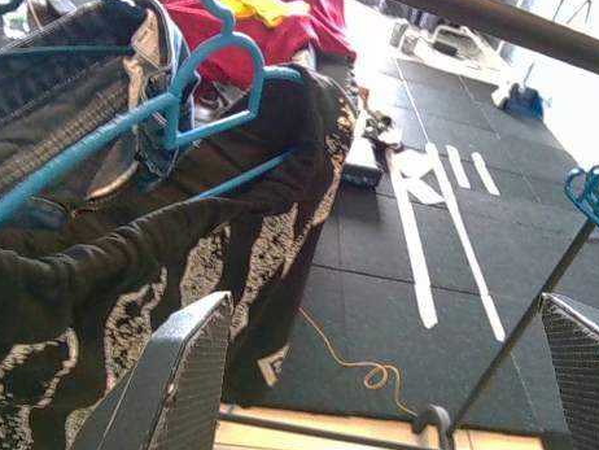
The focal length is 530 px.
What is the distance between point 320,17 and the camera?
56.35 inches

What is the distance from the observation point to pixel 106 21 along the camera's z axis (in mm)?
338

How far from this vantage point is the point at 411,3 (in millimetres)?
231

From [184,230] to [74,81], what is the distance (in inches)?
5.20

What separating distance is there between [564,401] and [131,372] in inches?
3.17

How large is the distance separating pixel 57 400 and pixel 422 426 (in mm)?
901

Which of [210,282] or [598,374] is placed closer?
[598,374]

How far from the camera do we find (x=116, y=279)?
0.25 metres

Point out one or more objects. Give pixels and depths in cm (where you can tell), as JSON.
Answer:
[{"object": "shirt", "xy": [87, 309], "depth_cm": 24.7}, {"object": "hangers", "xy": [209, 56]}, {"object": "mat", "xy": [371, 258]}]

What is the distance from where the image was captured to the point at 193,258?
28.8 cm

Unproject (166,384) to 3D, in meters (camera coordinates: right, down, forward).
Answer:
(-0.020, 0.024, 0.078)

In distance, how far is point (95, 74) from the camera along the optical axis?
1.108 ft

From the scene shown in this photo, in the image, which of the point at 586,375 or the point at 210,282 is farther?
the point at 210,282

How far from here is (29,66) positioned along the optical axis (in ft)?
1.05

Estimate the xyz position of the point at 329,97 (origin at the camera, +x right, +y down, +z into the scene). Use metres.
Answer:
(0.019, -0.079, 0.325)

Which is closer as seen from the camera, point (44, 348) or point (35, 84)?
point (44, 348)

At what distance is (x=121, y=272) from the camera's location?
25.2 cm

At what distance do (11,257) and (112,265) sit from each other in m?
0.04
